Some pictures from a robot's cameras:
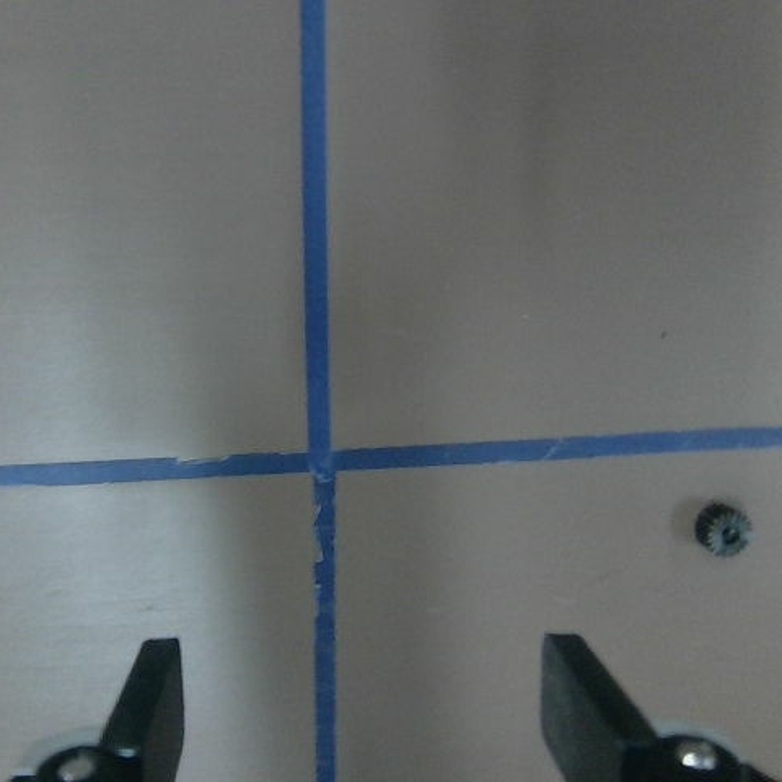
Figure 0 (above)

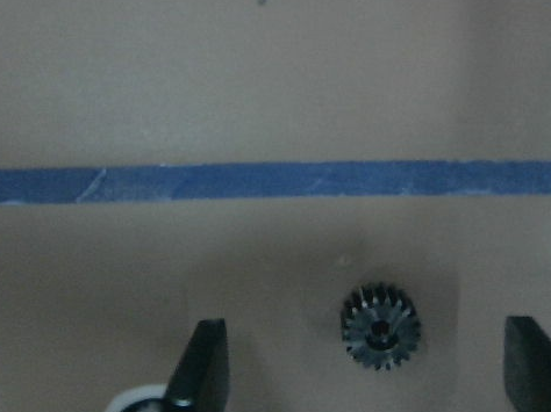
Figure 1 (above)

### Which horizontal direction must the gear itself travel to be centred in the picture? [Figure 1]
left

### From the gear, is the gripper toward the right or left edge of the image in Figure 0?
left

